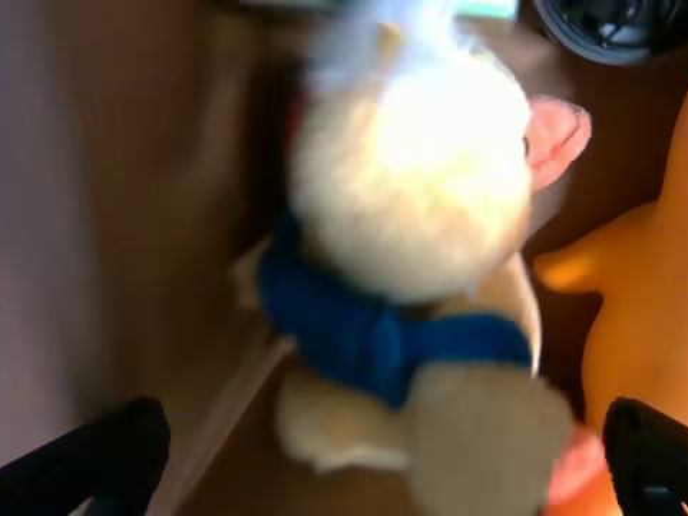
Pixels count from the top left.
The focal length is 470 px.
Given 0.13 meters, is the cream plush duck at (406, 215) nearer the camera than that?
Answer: yes
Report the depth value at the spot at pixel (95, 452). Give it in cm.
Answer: 7.8 centimeters
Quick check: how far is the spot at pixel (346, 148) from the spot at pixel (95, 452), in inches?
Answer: 2.6 inches
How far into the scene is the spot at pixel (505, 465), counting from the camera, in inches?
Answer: 3.3 inches
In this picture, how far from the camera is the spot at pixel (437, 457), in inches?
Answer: 3.5 inches
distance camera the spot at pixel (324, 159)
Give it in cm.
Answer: 9.1 centimeters
